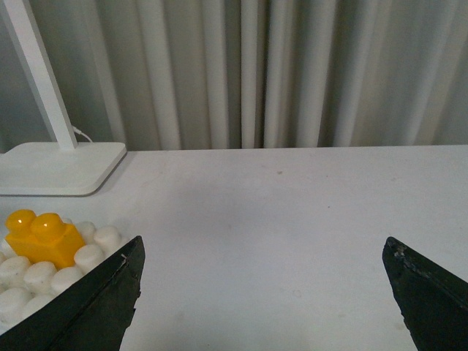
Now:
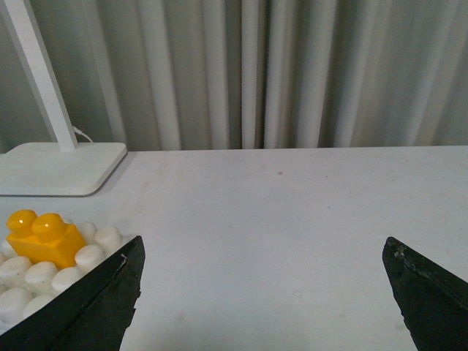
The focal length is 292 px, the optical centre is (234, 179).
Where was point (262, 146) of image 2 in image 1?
[262, 146]
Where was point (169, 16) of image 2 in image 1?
[168, 15]
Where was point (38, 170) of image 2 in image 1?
[37, 170]
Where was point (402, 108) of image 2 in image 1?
[402, 107]
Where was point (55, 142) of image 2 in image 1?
[55, 142]
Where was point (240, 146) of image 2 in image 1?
[240, 146]
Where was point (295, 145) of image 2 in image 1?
[295, 145]
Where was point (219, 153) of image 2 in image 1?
[218, 152]
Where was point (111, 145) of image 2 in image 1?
[110, 145]
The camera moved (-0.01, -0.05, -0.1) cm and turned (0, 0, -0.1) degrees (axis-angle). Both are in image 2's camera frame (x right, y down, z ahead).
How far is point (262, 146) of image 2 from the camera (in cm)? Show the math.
Match in image 1: (262, 146)
Lens distortion: small
Without the rotation = (262, 146) rotated by (0, 0, 0.1) degrees = (262, 146)
Shift in x = 262 − 262 = 0 px, too small to triangulate
Depth by eye ≈ 62.9 cm
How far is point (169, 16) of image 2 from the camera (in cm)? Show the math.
Match in image 1: (168, 15)
Lens distortion: small
Without the rotation = (168, 15) rotated by (0, 0, 0.1) degrees = (168, 15)
Shift in x = 168 − 169 = -1 px, too small to triangulate
Depth by eye ≈ 50.7 cm
